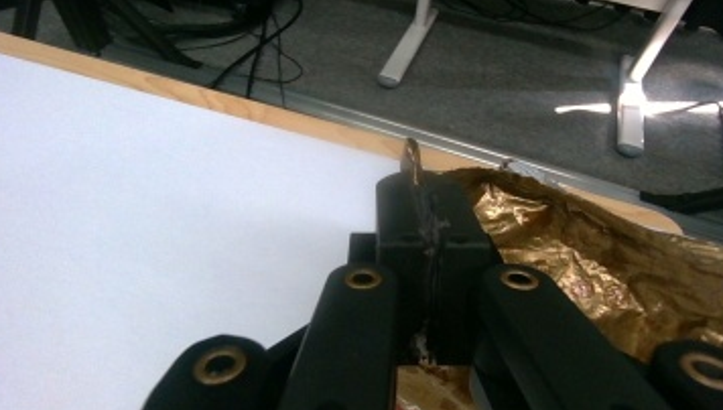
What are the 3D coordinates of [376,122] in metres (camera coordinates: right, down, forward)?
(0.046, -0.245, 1.307)

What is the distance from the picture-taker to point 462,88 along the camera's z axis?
1427 millimetres

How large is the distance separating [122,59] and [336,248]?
142.1cm

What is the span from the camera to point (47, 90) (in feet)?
1.200

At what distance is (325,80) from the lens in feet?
4.628

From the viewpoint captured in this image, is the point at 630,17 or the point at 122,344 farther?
the point at 630,17

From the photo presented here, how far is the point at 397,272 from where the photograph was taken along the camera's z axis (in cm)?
8.3

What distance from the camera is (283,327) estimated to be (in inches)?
10.01

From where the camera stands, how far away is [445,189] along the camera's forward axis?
0.110 m

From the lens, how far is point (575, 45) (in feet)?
5.315

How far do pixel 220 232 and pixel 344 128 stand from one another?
151mm

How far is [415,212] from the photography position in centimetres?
9.4

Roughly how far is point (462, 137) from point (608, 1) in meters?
0.654

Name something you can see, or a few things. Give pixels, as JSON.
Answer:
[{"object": "gold foil packet", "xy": [594, 260]}]

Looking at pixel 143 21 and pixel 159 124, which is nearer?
pixel 159 124

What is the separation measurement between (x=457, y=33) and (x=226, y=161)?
150.4cm

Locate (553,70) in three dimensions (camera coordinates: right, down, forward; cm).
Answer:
(67.5, -47.5, 151.8)
